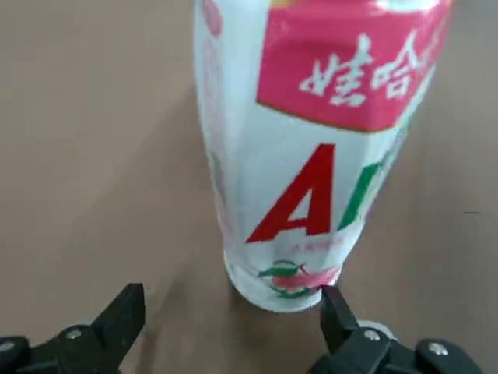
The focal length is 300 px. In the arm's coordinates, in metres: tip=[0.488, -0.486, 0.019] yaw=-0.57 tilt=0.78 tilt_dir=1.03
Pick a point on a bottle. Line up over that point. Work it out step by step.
Bottle: at (312, 86)
Going straight down, the gripper lands at: (234, 289)
Gap right in the image ≈ 0.025 m
Gap up in the image ≈ 0.000 m
Image right, in the arm's axes = (cos(yaw), sin(yaw)) = (cos(-0.57), sin(-0.57)) = (0.842, -0.540)
Image up, in the arm's axes = (-sin(yaw), cos(yaw)) = (0.540, 0.842)
Move = gap right × image right + gap up × image up = 0.025 × (0.842, -0.540) + 0.000 × (0.540, 0.842) = (0.021, -0.014) m
New position = tip + move = (0.488, -0.486) + (0.021, -0.014) = (0.509, -0.500) m
Distance to move = √(0.021² + (-0.014)²) = 0.025 m
Lined up to begin with (within 0.02 m)? 0.025 ≥ 0.02, so no
